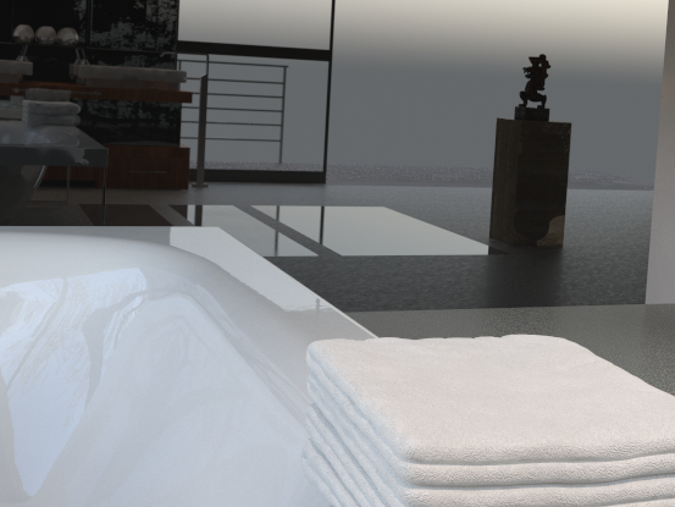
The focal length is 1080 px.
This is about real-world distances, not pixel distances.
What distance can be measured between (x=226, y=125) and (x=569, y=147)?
141cm

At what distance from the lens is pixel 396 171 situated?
13.5 feet

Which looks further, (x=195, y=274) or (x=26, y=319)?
(x=26, y=319)

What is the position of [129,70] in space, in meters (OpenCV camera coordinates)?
(-0.72, -0.63, 3.73)

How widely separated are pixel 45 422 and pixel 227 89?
6.00ft

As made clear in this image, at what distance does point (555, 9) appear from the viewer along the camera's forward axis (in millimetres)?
4206

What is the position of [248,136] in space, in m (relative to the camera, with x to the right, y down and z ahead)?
(-0.32, -0.42, 3.90)

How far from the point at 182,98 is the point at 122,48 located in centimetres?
27

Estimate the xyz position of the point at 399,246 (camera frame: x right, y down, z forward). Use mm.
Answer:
(240, -29, 4165)

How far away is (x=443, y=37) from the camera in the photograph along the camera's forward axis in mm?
4074

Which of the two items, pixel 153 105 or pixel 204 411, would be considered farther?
pixel 153 105

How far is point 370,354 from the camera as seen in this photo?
3.46ft

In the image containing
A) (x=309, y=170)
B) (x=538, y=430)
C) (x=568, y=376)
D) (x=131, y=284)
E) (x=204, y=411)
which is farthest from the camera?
(x=309, y=170)

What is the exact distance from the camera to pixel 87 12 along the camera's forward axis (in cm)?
365

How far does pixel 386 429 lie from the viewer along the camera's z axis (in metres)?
0.86

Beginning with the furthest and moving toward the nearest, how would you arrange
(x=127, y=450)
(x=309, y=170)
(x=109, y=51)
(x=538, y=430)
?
(x=309, y=170) > (x=109, y=51) > (x=127, y=450) > (x=538, y=430)

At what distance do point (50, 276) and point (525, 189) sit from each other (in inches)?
93.4

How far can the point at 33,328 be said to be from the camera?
2.37 meters

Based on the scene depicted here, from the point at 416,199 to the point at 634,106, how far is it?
3.38 ft

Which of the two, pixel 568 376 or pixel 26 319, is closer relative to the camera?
pixel 568 376

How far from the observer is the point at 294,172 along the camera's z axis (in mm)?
3982

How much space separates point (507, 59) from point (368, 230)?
87 centimetres

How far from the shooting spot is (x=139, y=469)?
6.39 ft
